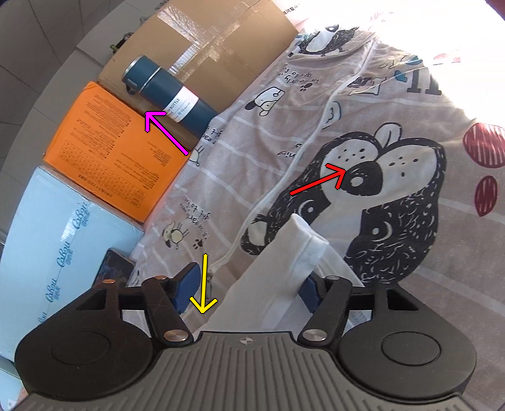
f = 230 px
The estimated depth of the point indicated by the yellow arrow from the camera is 8.4 inches.
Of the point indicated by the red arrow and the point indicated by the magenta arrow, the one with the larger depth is the point indicated by the magenta arrow.
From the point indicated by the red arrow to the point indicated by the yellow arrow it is 7.1 inches.
